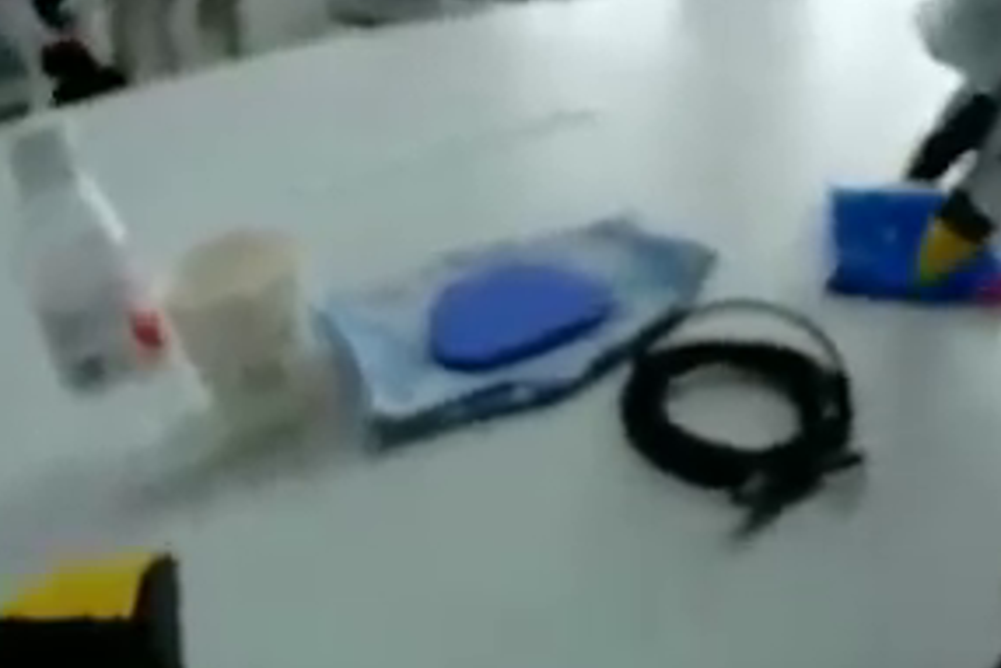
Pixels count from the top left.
> Keeping the white bottle at (103, 320) visible while masking the blue tissue pack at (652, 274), from which side of the image should a card slide in: right or left?
right
> Coming at the white bottle at (103, 320) from the same side as the blue tissue pack: is that the left or right in the camera image?
right
> To touch the blue tissue pack, would the camera have to travel farther than the white bottle at (103, 320) is from it?
yes
> Consider two claims. First: the white bottle at (103, 320) is farther from the lens than the blue tissue pack. Second: the blue tissue pack is farther from the lens than the white bottle at (103, 320). Which one is correct, the first claim or the second claim?
the second claim
